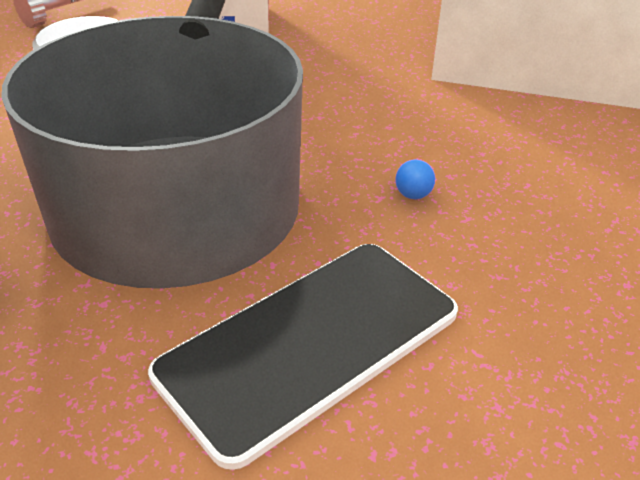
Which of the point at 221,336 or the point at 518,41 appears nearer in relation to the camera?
the point at 221,336

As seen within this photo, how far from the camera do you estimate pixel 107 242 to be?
14.80 inches

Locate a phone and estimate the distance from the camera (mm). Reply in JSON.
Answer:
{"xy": [298, 352], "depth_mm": 349}

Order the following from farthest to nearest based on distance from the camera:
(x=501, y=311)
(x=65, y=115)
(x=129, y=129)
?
(x=129, y=129)
(x=65, y=115)
(x=501, y=311)

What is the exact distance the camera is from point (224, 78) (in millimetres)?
483

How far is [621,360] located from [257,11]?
46.9 centimetres

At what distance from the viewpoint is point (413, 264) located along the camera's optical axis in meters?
0.42

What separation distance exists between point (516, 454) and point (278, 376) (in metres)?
0.12

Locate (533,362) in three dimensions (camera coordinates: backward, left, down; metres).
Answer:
(-0.358, -0.112, 0.064)

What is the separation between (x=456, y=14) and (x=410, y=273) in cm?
27.2

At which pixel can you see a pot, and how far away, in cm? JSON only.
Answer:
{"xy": [161, 101], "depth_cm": 49.7}

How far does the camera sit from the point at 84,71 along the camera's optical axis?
1.494ft

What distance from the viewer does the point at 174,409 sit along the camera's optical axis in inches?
12.80

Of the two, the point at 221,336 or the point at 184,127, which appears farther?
the point at 184,127

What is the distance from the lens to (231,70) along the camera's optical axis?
0.48 metres

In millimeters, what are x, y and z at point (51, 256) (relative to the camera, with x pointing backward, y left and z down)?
(-415, 163, 10)

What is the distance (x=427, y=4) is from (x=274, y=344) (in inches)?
20.43

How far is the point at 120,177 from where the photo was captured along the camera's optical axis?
344 mm

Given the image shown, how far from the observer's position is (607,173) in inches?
19.54
